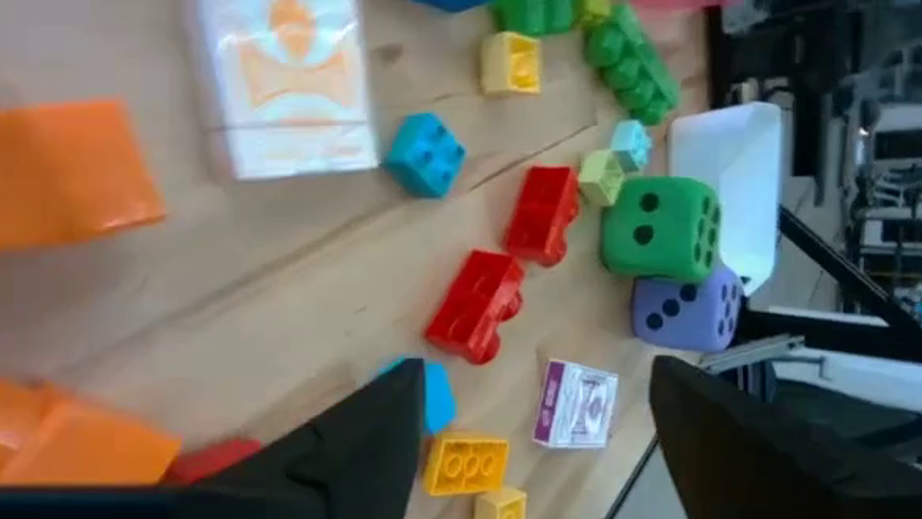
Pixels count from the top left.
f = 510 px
Placing a thin print of this photo face down on a lightbox and looking down through the paper, which side would the orange block seen at x=71, y=183 appear on: left or right?
Answer:
right
If someone said the camera shows the orange block seen at x=71, y=183 on the gripper's left, would you disagree or agree?
Answer:
agree
